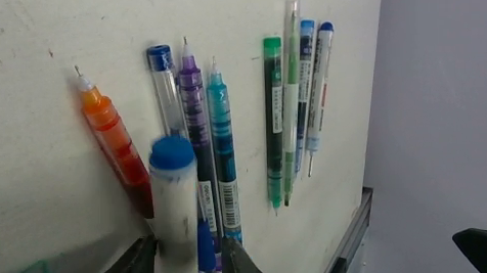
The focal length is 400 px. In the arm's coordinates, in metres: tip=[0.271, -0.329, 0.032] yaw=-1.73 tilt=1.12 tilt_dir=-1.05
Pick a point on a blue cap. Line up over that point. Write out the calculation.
Blue cap: pixel (172, 153)
Spot straight below the gripper: (192, 243)
Gap right in the image ≈ -0.015 m
Gap up in the image ≈ 0.036 m
Image right, in the arm's axes = (cos(yaw), sin(yaw)) = (cos(-1.73), sin(-1.73)) = (-0.159, -0.987)
Image up, in the arm's axes = (-sin(yaw), cos(yaw)) = (0.987, -0.159)
Move = gap right × image right + gap up × image up = -0.015 × (-0.159, -0.987) + 0.036 × (0.987, -0.159) = (0.038, 0.009) m
New position = tip + move = (0.271, -0.329) + (0.038, 0.009) = (0.309, -0.320) m
Distance to move = √(0.038² + 0.009²) = 0.039 m
Lined up to begin with (within 0.02 m)? 0.039 ≥ 0.02, so no
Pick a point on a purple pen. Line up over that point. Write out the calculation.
Purple pen: pixel (192, 93)
Spot straight below the gripper: (192, 243)
Gap right in the image ≈ 0.031 m
Gap up in the image ≈ 0.054 m
Image right, in the arm's axes = (cos(yaw), sin(yaw)) = (cos(-1.73), sin(-1.73)) = (-0.159, -0.987)
Image up, in the arm's axes = (-sin(yaw), cos(yaw)) = (0.987, -0.159)
Move = gap right × image right + gap up × image up = 0.031 × (-0.159, -0.987) + 0.054 × (0.987, -0.159) = (0.048, -0.039) m
New position = tip + move = (0.271, -0.329) + (0.048, -0.039) = (0.319, -0.368) m
Distance to move = √(0.048² + (-0.039)²) = 0.062 m
Lined up to begin with (within 0.02 m)? 0.062 ≥ 0.02, so no
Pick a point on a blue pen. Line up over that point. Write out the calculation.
Blue pen: pixel (217, 90)
Spot straight below the gripper: (192, 243)
Gap right in the image ≈ 0.052 m
Gap up in the image ≈ 0.055 m
Image right, in the arm's axes = (cos(yaw), sin(yaw)) = (cos(-1.73), sin(-1.73)) = (-0.159, -0.987)
Image up, in the arm's axes = (-sin(yaw), cos(yaw)) = (0.987, -0.159)
Move = gap right × image right + gap up × image up = 0.052 × (-0.159, -0.987) + 0.055 × (0.987, -0.159) = (0.046, -0.060) m
New position = tip + move = (0.271, -0.329) + (0.046, -0.060) = (0.317, -0.389) m
Distance to move = √(0.046² + (-0.060)²) = 0.076 m
Lined up to begin with (within 0.02 m)? 0.076 ≥ 0.02, so no
